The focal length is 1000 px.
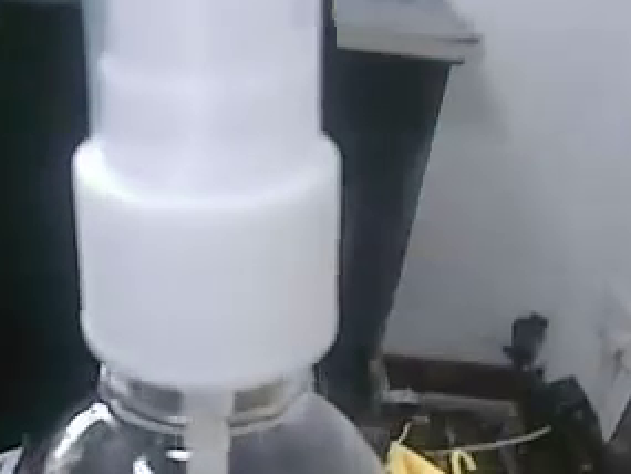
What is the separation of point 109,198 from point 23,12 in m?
0.492

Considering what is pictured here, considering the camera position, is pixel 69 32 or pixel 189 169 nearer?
pixel 189 169

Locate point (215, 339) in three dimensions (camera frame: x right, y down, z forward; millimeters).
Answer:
(-9, 10, 95)

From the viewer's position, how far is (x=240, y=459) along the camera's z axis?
0.331 ft

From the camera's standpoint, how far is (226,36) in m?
0.087

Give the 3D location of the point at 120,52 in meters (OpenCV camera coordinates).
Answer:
(-0.017, -0.016, 0.089)

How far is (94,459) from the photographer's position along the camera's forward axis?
10.4cm

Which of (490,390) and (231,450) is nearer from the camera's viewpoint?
(231,450)

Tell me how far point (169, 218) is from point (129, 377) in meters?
0.018

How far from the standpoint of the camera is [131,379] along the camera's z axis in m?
0.099

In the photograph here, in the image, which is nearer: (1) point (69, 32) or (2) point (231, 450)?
(2) point (231, 450)

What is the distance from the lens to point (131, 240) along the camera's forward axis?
0.093 meters

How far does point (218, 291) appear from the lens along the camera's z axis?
0.307 feet

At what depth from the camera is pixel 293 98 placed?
0.093 meters

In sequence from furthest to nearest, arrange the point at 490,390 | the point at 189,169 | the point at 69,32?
1. the point at 490,390
2. the point at 69,32
3. the point at 189,169

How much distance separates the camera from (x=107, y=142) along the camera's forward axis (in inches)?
3.70

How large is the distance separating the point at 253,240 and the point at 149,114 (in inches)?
0.58

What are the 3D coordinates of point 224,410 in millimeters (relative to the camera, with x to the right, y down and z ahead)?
(-9, 17, 100)

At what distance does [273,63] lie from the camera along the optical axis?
0.090 meters

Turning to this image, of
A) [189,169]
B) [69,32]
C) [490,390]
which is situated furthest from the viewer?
[490,390]
